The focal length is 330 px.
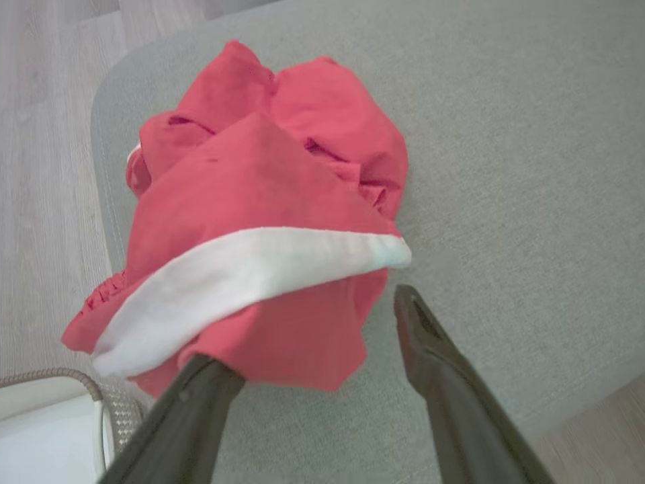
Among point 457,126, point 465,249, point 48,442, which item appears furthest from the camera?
point 48,442

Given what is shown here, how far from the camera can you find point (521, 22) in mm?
384

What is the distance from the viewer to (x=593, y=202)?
28.8 centimetres

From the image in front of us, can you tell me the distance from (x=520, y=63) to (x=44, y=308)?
2.743 feet

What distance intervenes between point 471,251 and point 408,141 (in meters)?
0.115

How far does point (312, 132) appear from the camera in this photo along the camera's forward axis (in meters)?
0.230

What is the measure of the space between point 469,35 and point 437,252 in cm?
27.3

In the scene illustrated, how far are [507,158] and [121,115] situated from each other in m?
0.385

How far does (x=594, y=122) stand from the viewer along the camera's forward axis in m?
0.324

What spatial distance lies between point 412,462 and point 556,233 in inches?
8.26

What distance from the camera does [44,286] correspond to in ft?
2.088

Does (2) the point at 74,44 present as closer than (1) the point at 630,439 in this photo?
No

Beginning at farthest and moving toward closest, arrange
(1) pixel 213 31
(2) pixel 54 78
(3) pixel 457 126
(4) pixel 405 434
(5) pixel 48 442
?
1. (2) pixel 54 78
2. (5) pixel 48 442
3. (1) pixel 213 31
4. (3) pixel 457 126
5. (4) pixel 405 434

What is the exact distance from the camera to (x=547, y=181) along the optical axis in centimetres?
29.5

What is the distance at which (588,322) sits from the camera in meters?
0.251

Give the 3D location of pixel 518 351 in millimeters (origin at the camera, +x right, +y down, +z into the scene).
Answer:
(141, 79, 241)

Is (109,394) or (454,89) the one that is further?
(109,394)

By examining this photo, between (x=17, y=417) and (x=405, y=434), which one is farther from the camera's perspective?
(x=17, y=417)

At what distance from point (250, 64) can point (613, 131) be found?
0.346 meters

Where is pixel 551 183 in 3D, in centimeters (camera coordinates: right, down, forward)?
(20.2, -5.1, 29.4)

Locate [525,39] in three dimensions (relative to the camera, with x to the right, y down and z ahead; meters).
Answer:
(0.228, -0.228, 0.371)

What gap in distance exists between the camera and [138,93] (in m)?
0.360

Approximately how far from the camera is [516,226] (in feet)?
0.906
